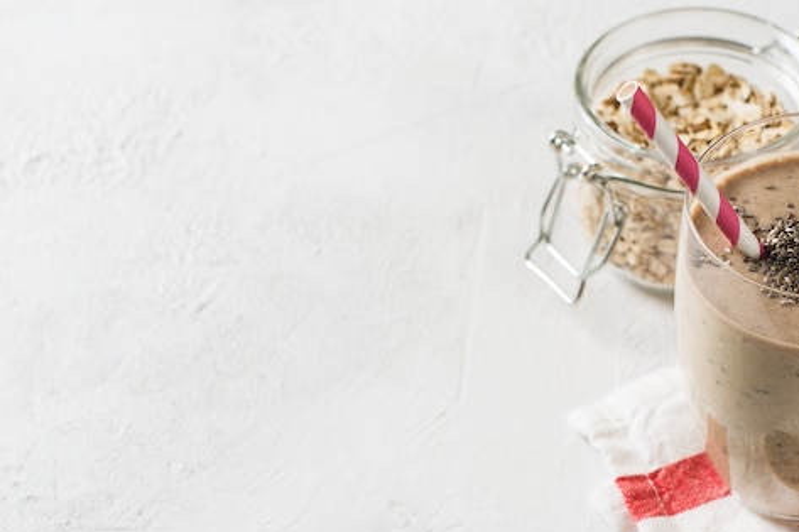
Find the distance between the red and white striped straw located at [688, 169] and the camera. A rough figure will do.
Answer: Estimated at 62 centimetres.
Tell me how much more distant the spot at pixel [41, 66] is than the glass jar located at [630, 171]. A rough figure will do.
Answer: About 14 centimetres further away.
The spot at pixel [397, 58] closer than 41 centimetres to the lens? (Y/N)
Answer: N.
